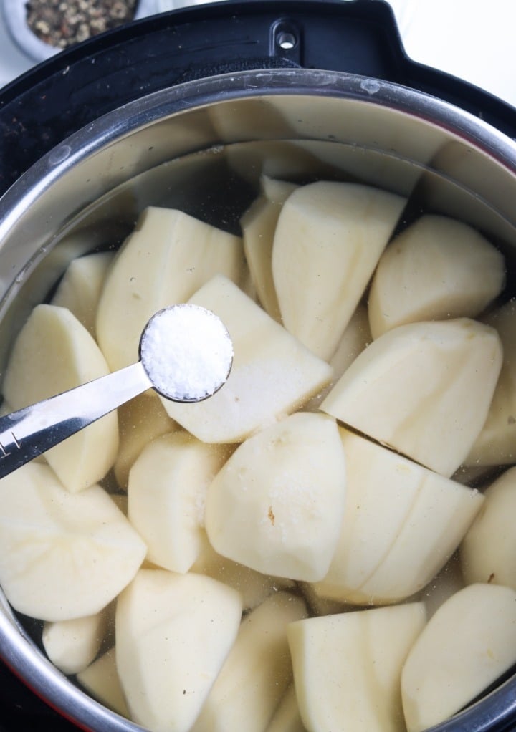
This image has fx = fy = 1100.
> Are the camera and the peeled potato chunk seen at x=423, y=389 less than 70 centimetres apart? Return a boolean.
True
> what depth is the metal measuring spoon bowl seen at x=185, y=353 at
About 36.8 centimetres.
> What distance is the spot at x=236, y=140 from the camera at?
About 40.1 centimetres.
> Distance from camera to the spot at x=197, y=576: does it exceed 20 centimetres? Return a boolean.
True
